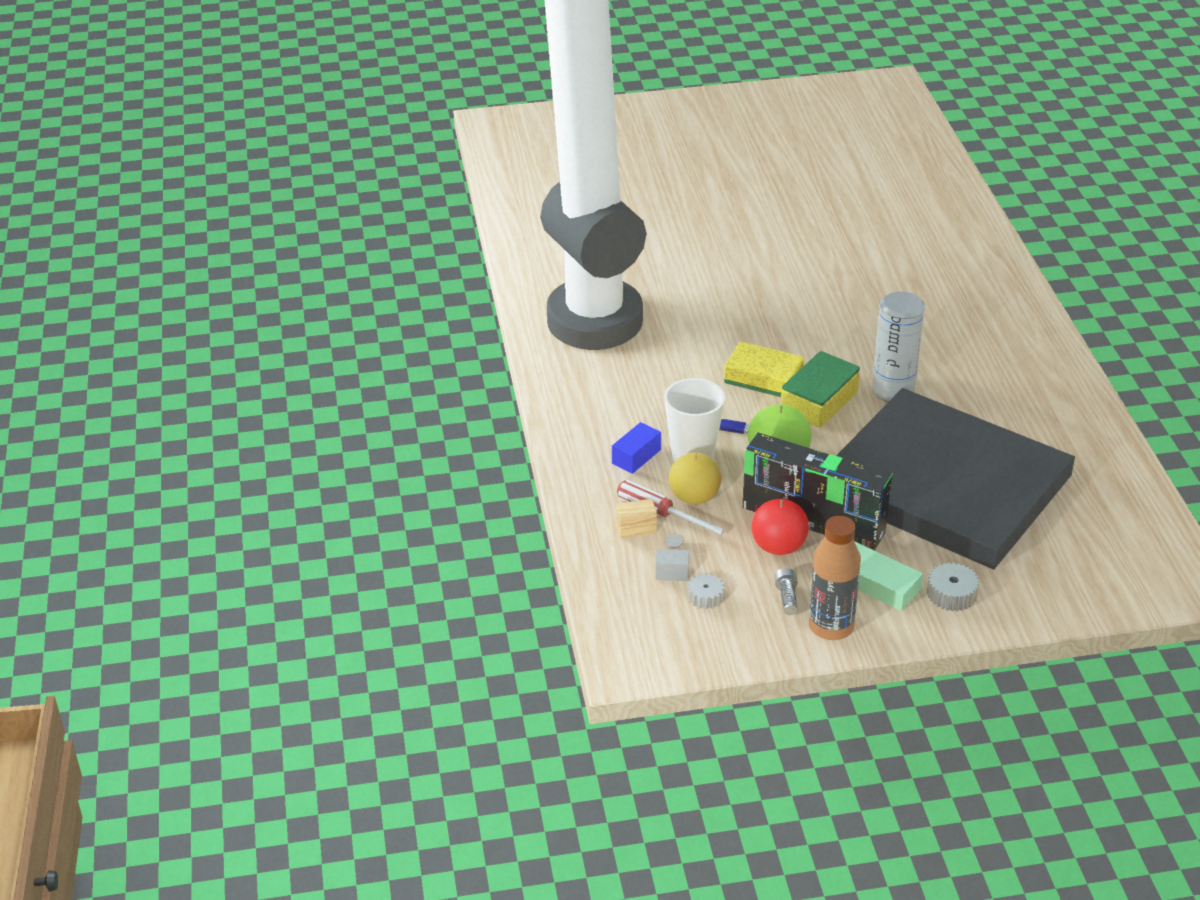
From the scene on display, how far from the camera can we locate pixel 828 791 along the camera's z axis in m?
3.019

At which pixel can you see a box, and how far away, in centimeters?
(817, 486), 211.5 centimeters

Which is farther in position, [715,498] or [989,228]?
[989,228]

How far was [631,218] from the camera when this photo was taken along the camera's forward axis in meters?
2.334

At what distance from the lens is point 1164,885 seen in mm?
2870

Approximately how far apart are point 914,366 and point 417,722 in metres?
1.209

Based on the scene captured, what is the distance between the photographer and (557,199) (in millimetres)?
2364

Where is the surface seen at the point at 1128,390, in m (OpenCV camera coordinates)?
(1.047, -0.118, 3.796)

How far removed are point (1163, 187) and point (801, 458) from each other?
256.4 centimetres

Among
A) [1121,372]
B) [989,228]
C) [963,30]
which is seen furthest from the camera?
[963,30]

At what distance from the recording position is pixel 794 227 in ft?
8.659

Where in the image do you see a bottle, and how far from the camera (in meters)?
(835, 581), 1.972 meters

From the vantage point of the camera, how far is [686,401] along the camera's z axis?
2245 millimetres

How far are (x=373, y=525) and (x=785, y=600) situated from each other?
62.72 inches

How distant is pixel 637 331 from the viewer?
244.5 cm

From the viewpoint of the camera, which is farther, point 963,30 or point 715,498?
point 963,30

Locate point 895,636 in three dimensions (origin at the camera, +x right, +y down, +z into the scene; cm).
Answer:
(31.3, 19.7, 202.9)

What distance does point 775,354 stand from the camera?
7.768 feet

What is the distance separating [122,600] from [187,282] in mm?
985
